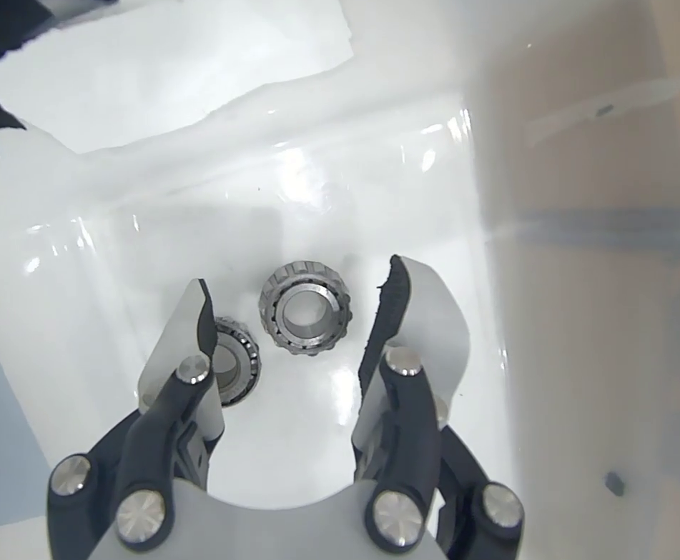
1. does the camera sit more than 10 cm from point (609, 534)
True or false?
true
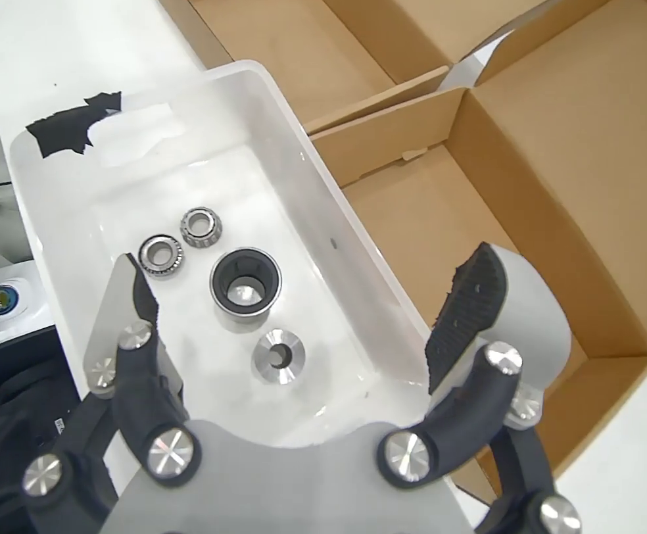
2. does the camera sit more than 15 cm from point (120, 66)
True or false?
true
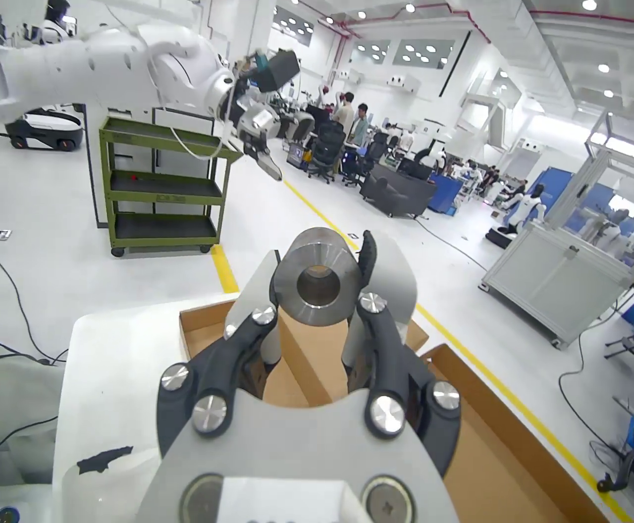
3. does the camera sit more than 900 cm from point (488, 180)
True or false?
false
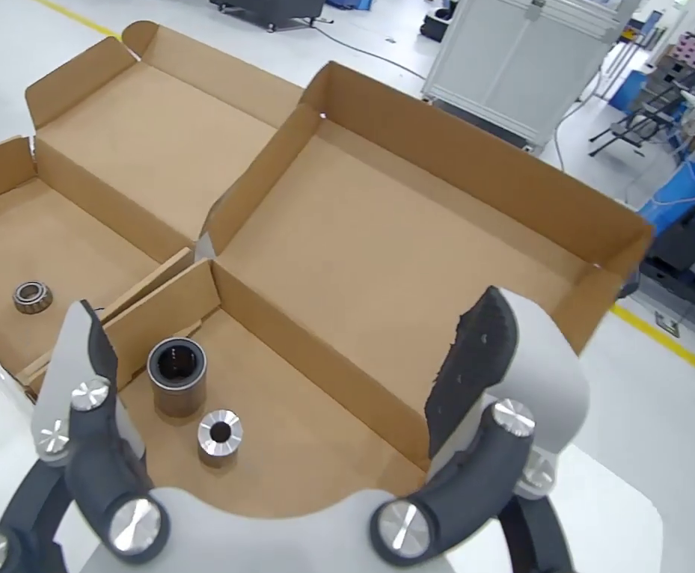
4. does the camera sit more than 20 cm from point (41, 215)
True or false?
true
